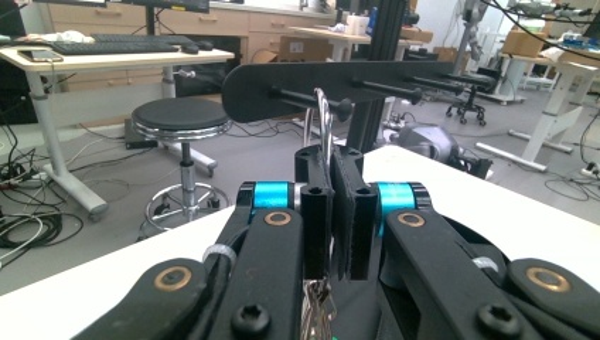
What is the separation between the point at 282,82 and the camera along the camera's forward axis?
14.1cm

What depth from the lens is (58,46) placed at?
106.6 cm

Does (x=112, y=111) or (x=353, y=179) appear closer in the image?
(x=353, y=179)

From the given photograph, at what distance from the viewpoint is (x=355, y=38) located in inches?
75.78

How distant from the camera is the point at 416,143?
6.022 ft

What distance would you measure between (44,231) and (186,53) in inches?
35.64

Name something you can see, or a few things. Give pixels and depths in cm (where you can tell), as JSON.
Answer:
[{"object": "large silver wire key ring", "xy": [323, 116]}, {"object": "black peg rail", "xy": [368, 81], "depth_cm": 19.4}]

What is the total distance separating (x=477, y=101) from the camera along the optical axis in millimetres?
3900

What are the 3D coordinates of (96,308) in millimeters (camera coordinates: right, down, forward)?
(-158, 109, 237)

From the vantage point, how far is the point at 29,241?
111.0cm

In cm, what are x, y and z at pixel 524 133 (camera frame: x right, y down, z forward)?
(215.6, -33.2, 290.5)

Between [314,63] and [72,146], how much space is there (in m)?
2.132

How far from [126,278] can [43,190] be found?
152.7 centimetres

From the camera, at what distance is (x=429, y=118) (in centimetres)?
304.3

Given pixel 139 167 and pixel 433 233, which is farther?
pixel 139 167

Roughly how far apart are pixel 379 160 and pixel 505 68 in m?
4.599

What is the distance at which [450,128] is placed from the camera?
2845 mm

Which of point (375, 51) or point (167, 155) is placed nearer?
point (375, 51)
